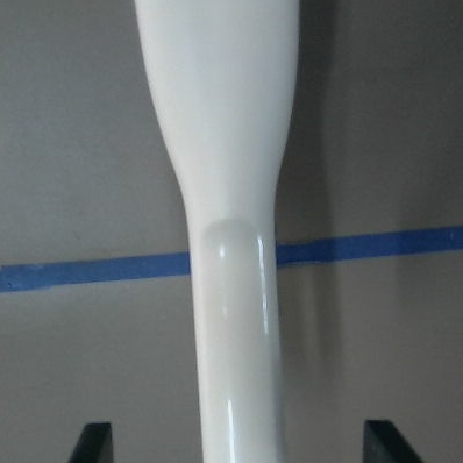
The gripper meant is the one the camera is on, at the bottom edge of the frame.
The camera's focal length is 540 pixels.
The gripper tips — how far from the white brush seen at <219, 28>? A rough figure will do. 12cm.
